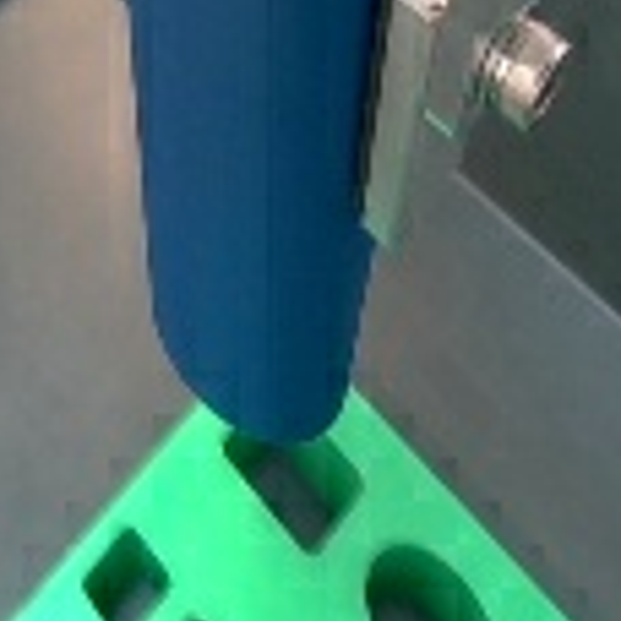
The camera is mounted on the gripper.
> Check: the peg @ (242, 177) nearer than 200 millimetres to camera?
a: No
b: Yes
b
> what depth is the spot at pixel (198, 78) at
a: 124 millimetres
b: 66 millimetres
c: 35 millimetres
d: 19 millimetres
a
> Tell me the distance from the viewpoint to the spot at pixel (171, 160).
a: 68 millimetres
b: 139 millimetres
b
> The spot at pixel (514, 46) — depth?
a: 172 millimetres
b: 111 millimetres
b
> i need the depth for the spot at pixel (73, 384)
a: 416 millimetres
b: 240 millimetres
a
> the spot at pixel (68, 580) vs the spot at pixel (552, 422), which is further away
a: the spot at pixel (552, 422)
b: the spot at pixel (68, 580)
a
